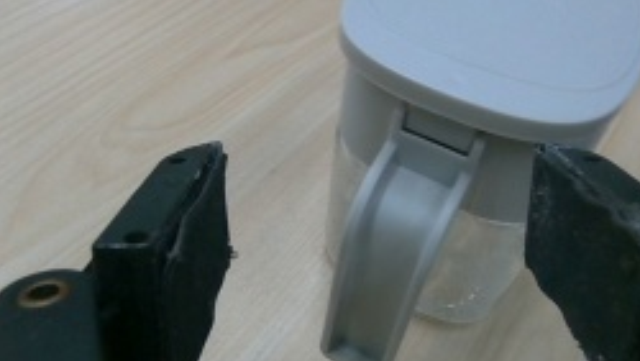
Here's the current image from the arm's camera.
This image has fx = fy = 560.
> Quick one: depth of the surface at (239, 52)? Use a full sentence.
The surface at (239, 52) appears at a camera distance of 0.294 m.
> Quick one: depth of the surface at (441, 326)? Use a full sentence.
The surface at (441, 326) appears at a camera distance of 0.202 m.
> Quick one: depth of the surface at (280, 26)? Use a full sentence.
The surface at (280, 26) appears at a camera distance of 0.311 m.
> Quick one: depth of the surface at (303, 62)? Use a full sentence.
The surface at (303, 62) appears at a camera distance of 0.292 m.
